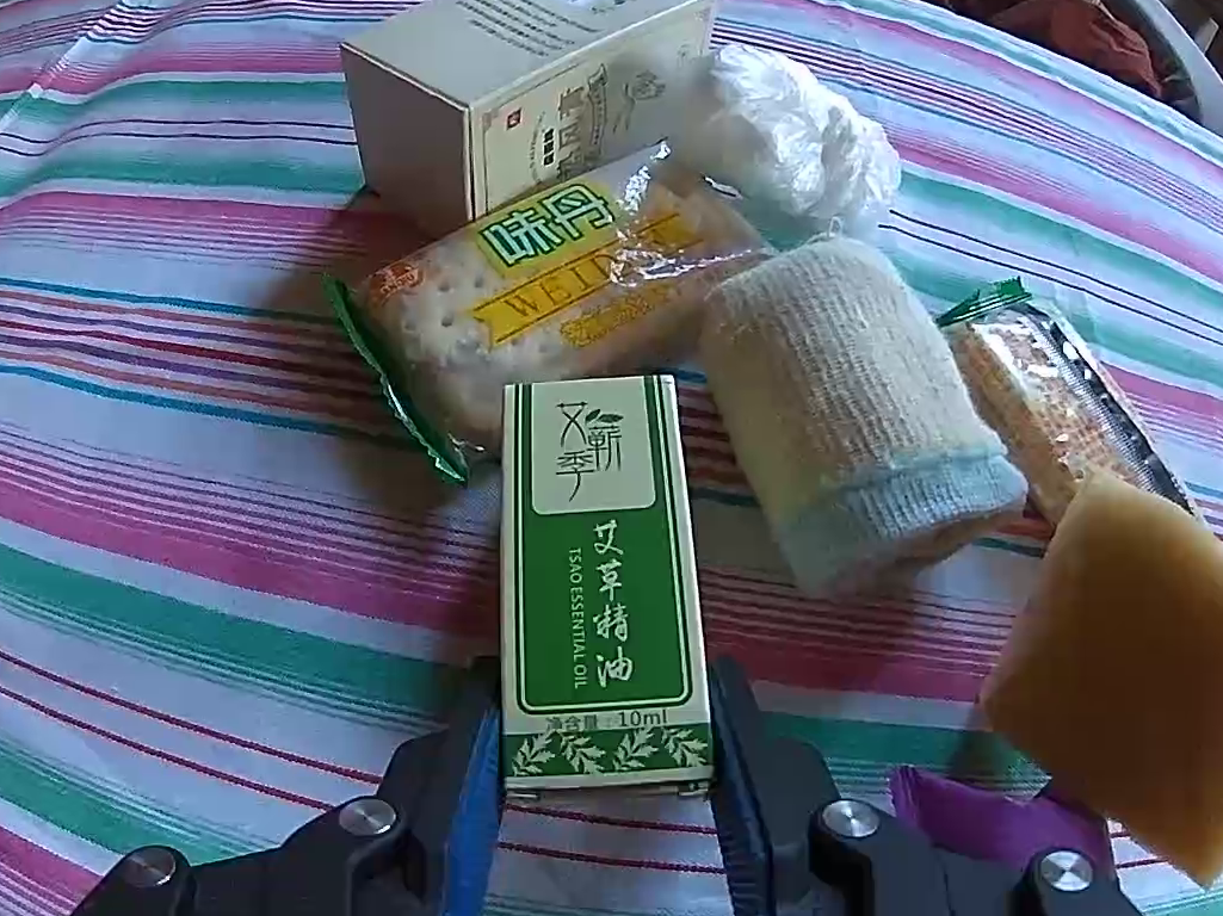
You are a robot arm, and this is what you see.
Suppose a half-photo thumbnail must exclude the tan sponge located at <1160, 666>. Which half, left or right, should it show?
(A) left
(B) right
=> A
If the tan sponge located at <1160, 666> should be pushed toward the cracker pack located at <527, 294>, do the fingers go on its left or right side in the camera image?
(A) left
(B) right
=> B
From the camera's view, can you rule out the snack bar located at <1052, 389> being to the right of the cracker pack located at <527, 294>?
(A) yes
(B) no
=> B
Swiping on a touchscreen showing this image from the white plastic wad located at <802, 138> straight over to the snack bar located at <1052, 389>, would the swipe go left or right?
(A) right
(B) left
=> A
